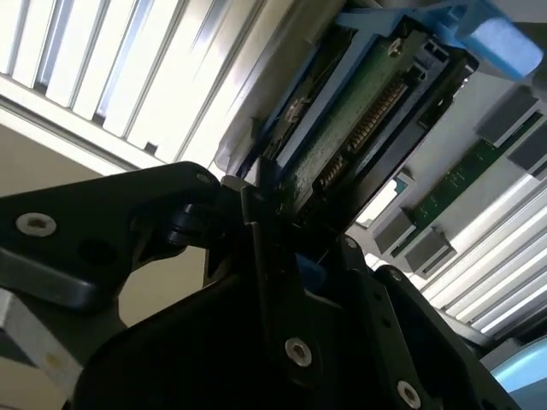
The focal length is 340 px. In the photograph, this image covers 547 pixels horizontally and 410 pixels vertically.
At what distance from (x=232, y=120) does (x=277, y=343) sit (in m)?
0.196

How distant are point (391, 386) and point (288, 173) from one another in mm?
94

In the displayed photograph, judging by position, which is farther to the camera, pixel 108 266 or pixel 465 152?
pixel 465 152

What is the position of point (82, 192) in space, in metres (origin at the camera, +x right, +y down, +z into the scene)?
(-0.046, -0.003, 0.081)

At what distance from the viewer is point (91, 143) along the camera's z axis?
25.9cm

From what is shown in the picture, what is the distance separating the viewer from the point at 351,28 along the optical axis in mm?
145

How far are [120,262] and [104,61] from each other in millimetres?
204

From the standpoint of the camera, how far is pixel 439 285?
1.057 ft

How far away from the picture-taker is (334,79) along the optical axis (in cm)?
13.5

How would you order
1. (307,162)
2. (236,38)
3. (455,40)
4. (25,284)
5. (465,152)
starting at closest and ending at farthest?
(25,284) → (455,40) → (307,162) → (236,38) → (465,152)

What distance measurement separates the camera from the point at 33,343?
62mm

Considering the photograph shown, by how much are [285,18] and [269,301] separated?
189 mm

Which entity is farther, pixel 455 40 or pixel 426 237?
pixel 426 237

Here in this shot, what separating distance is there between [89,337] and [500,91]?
10.26 inches

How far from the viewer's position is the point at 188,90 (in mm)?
233

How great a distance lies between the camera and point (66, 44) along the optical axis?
219 millimetres

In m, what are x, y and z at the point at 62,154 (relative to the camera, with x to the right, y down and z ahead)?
(-0.163, -0.038, 0.261)

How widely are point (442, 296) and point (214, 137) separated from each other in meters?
0.265

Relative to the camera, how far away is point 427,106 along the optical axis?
0.099 m

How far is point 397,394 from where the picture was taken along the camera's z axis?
65 mm

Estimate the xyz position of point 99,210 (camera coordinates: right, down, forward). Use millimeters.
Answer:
(-40, 2, 79)

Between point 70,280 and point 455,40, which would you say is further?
point 455,40

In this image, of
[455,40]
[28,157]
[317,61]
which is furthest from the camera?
[28,157]
